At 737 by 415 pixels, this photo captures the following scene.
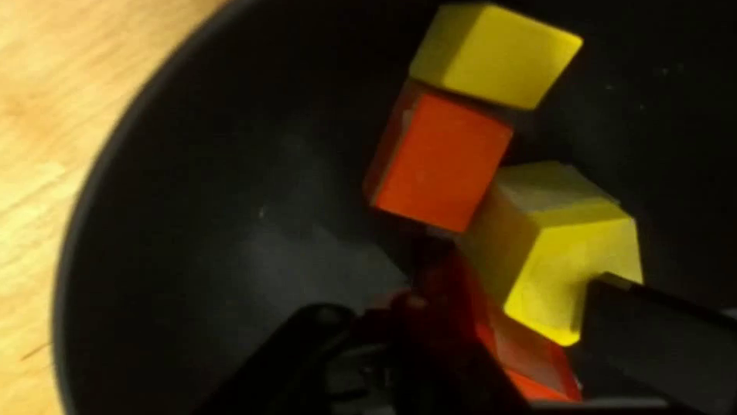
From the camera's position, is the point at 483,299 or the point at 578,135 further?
the point at 578,135

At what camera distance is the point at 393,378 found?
11.8 cm

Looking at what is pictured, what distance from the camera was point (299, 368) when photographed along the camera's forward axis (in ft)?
0.332

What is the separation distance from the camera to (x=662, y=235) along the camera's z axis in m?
0.164

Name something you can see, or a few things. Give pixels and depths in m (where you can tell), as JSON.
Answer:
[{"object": "tilted yellow block", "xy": [574, 252], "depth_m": 0.133}, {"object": "red block", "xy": [530, 360]}, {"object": "orange block", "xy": [450, 163], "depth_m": 0.144}]

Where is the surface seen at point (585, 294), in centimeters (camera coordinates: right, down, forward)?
(5.5, 2.2, 13.9)

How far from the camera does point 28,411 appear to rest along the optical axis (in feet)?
0.602

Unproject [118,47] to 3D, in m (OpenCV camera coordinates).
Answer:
(-0.059, -0.038, 0.143)

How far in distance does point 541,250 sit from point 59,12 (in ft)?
0.407

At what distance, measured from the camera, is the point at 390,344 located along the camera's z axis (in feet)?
0.383

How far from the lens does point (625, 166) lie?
6.42 inches

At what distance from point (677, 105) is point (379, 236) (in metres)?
0.089

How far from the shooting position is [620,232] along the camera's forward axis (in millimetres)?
135

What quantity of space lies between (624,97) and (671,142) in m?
0.019

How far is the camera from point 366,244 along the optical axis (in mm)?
171

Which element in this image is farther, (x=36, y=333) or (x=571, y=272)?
(x=36, y=333)

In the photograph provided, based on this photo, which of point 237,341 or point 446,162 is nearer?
point 446,162

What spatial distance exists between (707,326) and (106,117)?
0.148 m
